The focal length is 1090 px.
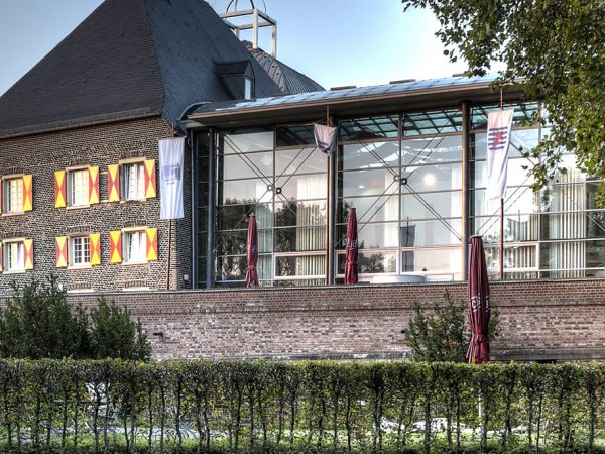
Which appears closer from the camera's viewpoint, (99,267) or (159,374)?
(159,374)

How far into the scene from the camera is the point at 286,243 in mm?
34584

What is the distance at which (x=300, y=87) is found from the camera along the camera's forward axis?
4889cm

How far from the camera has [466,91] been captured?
30443 mm

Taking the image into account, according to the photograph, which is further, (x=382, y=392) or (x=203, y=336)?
(x=203, y=336)

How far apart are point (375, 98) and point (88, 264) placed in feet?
37.2

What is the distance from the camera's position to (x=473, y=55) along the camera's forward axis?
534 inches

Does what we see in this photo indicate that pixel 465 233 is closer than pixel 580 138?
No

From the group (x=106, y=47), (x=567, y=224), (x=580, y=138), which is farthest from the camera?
(x=106, y=47)

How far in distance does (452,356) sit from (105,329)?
690 centimetres

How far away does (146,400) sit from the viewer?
13841 millimetres

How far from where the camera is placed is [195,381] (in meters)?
13.7

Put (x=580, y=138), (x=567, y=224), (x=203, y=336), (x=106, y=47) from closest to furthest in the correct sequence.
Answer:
(x=580, y=138) < (x=203, y=336) < (x=567, y=224) < (x=106, y=47)

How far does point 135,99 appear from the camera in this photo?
35.5 m

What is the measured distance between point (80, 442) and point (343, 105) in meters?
19.6

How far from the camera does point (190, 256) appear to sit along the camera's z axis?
35.0 metres

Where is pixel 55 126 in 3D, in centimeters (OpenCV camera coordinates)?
(-829, -338, 3617)

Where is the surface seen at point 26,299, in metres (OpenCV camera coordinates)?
(-4.93, 1.29, 19.19)

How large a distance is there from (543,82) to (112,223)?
927 inches

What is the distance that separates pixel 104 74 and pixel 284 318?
15.5 m

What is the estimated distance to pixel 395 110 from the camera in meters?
32.3

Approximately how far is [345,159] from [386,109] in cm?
239

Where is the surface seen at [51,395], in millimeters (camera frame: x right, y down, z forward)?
(-3240, 2185, 13909)
